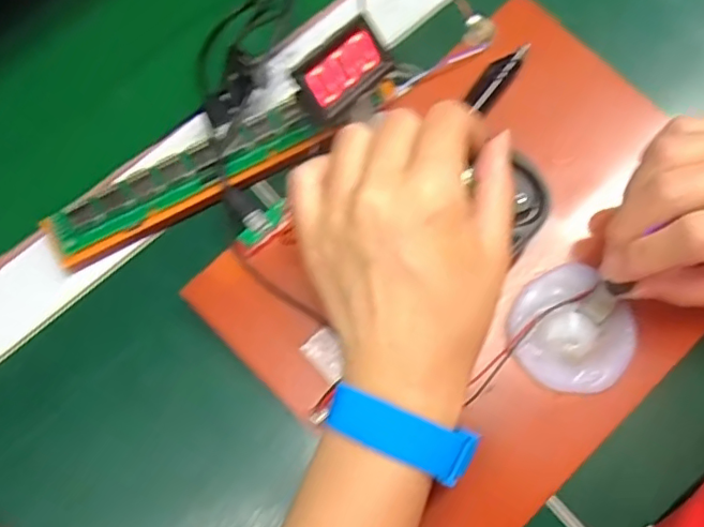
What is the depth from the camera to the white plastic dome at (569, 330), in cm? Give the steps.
Edges: (572, 262), (572, 393)
Actual size across the line of sight ≈ 6.4 cm
Apparent size = 393 - 262 = 131 px
Focal length ≈ 600 px
Distance = focal length × actual size / apparent size = 600 × 6.4 / 131 = 29.3 cm
